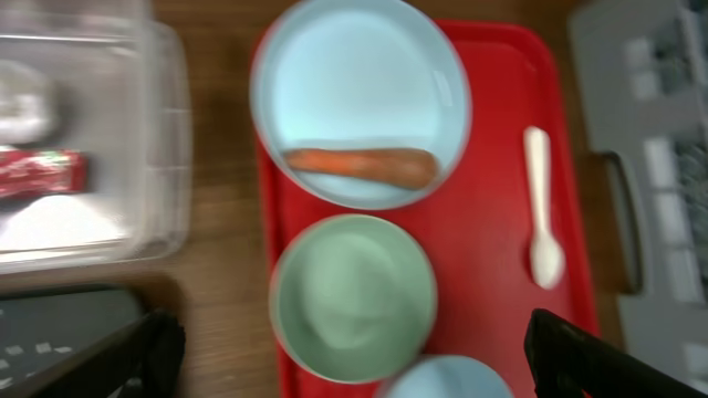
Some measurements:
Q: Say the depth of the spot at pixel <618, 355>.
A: The spot at pixel <618, 355> sits 67 millimetres from the camera.
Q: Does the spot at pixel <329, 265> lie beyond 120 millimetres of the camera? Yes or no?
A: yes
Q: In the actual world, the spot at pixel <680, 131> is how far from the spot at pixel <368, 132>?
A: Taking depth into account, the spot at pixel <680, 131> and the spot at pixel <368, 132> are 272 millimetres apart.
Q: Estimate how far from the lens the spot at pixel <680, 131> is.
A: The depth of the spot at pixel <680, 131> is 309 millimetres.
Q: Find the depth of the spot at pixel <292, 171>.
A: The camera sees the spot at pixel <292, 171> at a depth of 285 millimetres.
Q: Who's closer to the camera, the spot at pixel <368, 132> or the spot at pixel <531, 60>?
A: Of the spot at pixel <368, 132> and the spot at pixel <531, 60>, the camera is closer to the spot at pixel <368, 132>.
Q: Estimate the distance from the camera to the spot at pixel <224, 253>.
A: The camera is separated from the spot at pixel <224, 253> by 287 millimetres.
